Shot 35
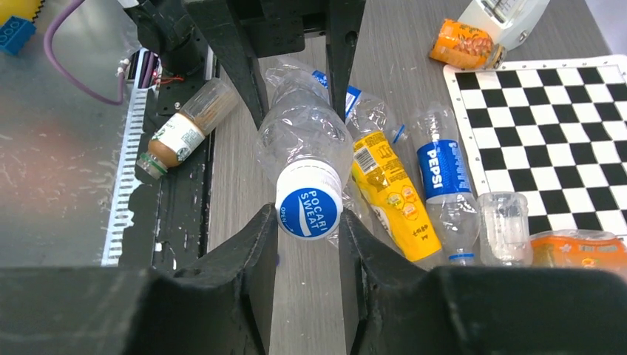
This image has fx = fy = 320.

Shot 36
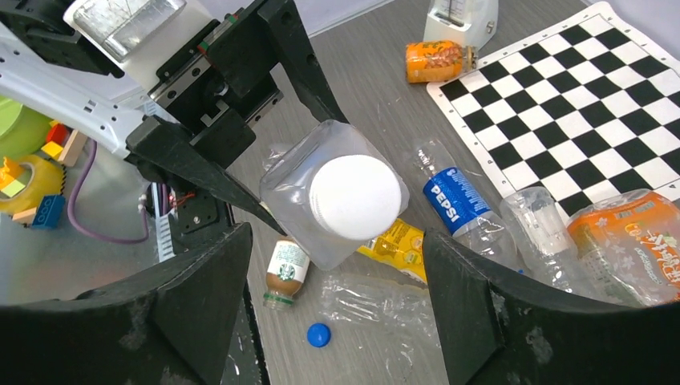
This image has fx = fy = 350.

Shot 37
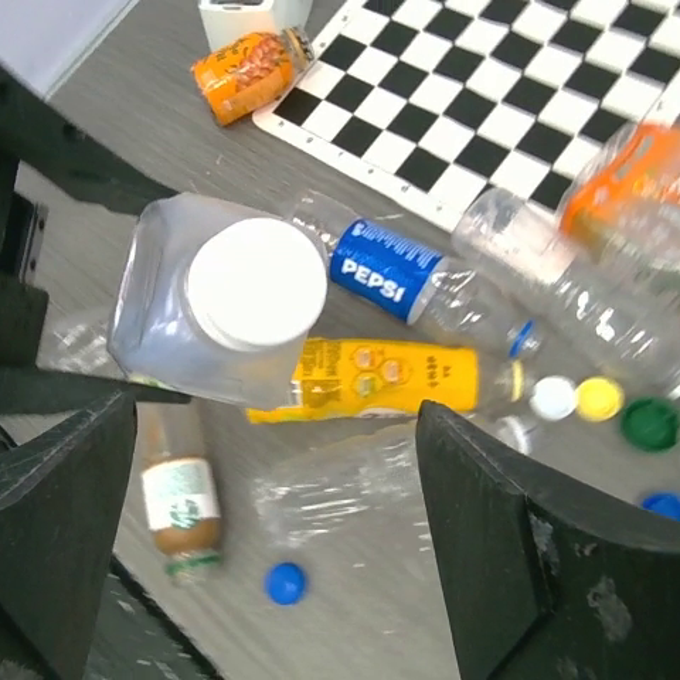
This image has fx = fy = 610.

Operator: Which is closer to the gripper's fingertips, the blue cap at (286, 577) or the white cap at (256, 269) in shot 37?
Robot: white cap
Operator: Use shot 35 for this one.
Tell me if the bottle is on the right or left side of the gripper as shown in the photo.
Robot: left
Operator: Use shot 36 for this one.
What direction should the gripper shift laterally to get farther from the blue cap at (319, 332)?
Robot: right
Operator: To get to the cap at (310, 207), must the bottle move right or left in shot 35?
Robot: right
